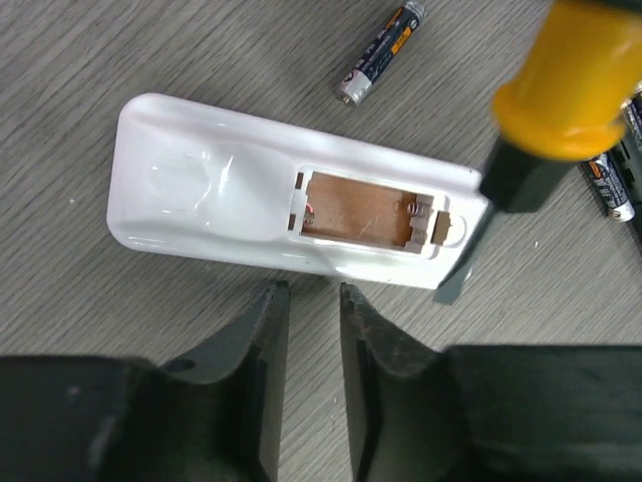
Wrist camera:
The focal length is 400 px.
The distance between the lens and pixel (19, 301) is 12.9 cm.
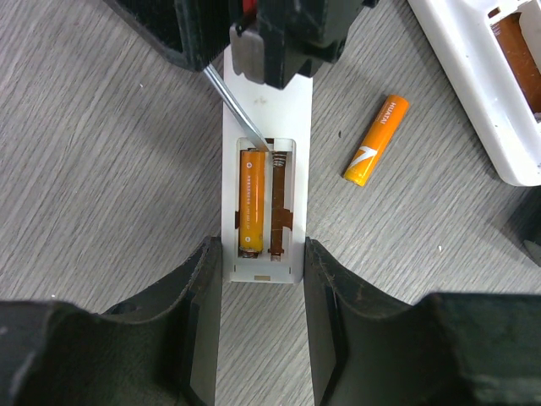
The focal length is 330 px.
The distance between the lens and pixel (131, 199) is 15.2 cm.
